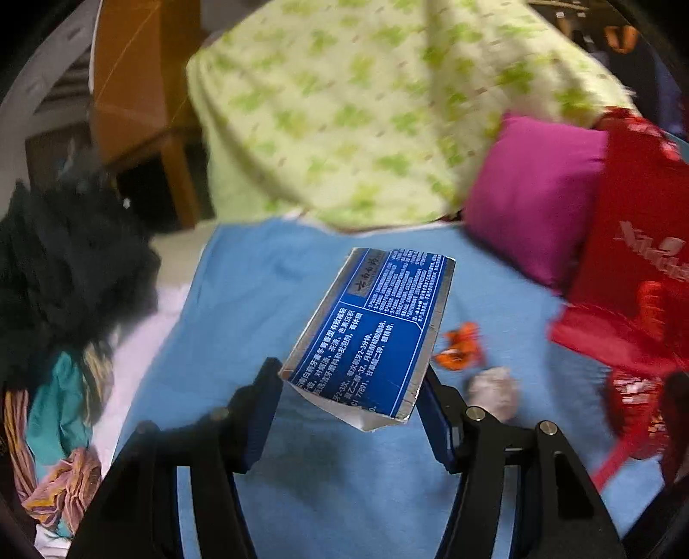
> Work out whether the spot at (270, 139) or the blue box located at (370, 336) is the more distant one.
The spot at (270, 139).
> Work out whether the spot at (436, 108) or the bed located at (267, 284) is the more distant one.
The spot at (436, 108).
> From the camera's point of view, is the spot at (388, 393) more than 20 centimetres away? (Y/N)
N.
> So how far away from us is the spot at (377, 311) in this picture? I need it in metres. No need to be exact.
0.11 metres.
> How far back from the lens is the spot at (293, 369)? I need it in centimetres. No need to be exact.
10 centimetres.
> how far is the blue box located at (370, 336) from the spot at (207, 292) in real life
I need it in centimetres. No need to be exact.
52 centimetres.
